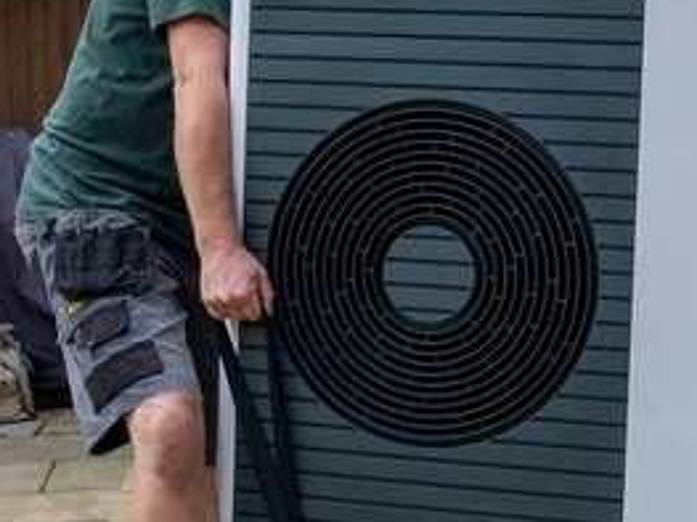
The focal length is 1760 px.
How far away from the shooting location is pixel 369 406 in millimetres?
2532

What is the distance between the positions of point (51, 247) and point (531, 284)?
897 millimetres

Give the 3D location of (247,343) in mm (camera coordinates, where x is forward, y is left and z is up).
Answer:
(2566, 145, -119)

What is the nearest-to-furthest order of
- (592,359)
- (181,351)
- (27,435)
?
(592,359)
(181,351)
(27,435)

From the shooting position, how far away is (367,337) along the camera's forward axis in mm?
2522

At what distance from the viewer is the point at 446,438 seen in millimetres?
2495

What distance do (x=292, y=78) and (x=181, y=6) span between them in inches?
13.8

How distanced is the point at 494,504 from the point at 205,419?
0.64m

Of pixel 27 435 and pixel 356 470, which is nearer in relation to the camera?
pixel 356 470

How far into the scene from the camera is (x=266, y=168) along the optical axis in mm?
2545

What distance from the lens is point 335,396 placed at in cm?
255

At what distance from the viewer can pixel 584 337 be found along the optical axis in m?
2.42

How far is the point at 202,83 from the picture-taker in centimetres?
267

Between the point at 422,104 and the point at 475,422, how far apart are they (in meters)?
0.45

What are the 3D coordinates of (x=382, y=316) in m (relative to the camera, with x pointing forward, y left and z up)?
(2.51, -0.05, -0.08)

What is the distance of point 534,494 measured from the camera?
2.46m

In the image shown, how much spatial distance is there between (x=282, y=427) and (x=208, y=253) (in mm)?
273

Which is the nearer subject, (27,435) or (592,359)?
(592,359)

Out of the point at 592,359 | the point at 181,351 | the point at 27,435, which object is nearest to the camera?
the point at 592,359

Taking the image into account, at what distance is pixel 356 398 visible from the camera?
254cm

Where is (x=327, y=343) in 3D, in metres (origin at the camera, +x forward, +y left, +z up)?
(2.54, 0.03, -0.12)

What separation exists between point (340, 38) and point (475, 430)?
0.59 meters
